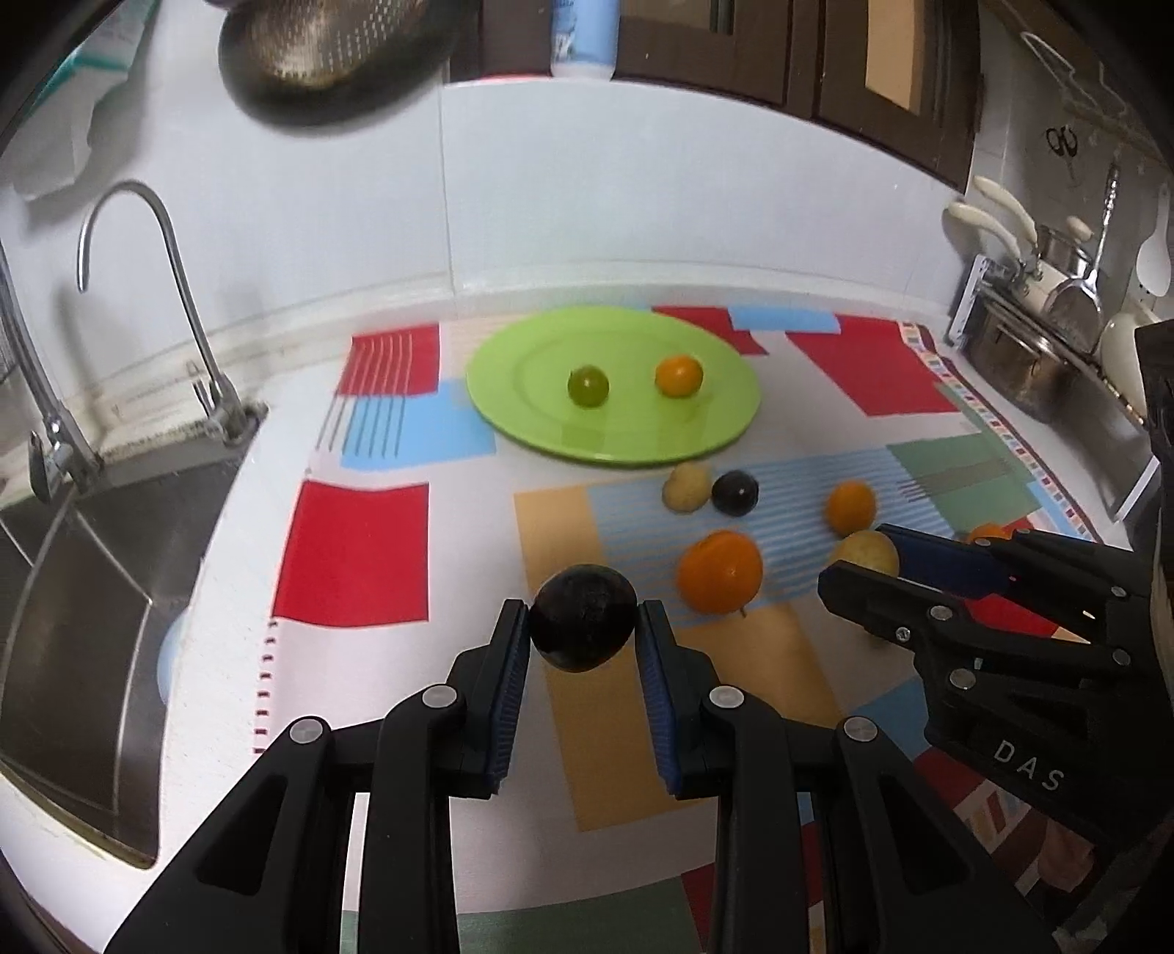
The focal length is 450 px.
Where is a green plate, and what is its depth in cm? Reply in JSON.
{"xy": [514, 412], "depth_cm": 28.6}
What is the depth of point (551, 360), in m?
0.349
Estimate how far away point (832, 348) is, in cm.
41.5
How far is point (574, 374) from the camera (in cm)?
29.7
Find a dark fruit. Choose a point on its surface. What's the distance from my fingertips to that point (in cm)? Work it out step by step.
Where the fingertips would meet: pixel (580, 615), depth ≈ 13.1 cm
Dark fruit: pixel (582, 617), depth ≈ 10.8 cm
Ahead = object depth − fingertip depth = 10.8 − 13.1 = -2.3 cm
Right of the fingertips ≈ 0.0 cm
Down from the fingertips ≈ -0.6 cm
Straight-line distance = √(ahead² + right² + down²) = √((-2.3)² + 0.0² + (-0.6)²) = 2.4 cm
